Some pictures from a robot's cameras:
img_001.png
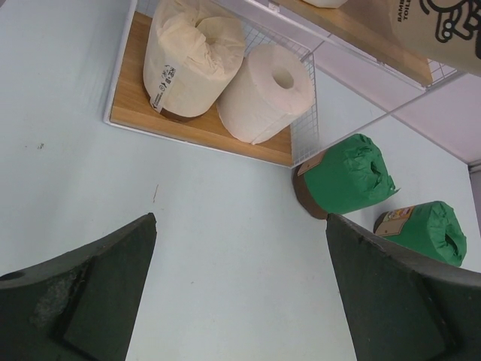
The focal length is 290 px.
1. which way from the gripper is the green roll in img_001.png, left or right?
right
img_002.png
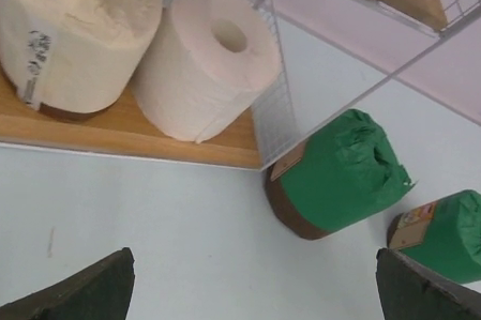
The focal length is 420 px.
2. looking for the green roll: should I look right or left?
right
